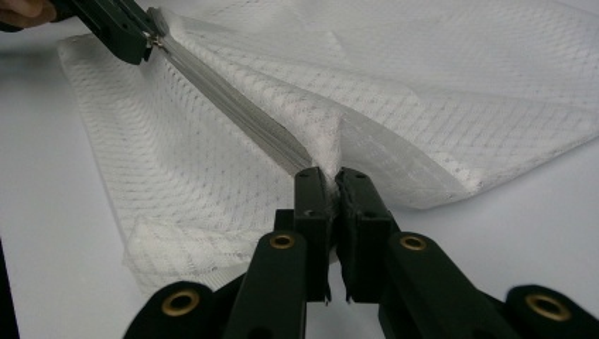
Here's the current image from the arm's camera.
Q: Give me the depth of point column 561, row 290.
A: Roughly 119 mm.
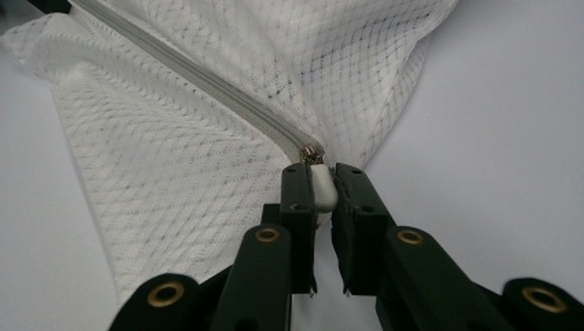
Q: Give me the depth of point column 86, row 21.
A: Roughly 215 mm.
